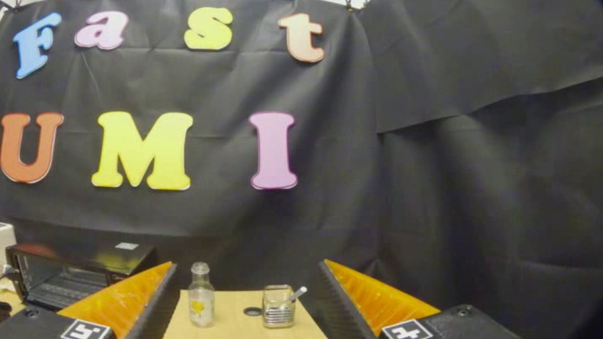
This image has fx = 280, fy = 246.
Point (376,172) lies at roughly 102.7 cm from the camera.
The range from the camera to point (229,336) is 50.4 cm.
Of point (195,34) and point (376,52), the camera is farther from point (376,52).
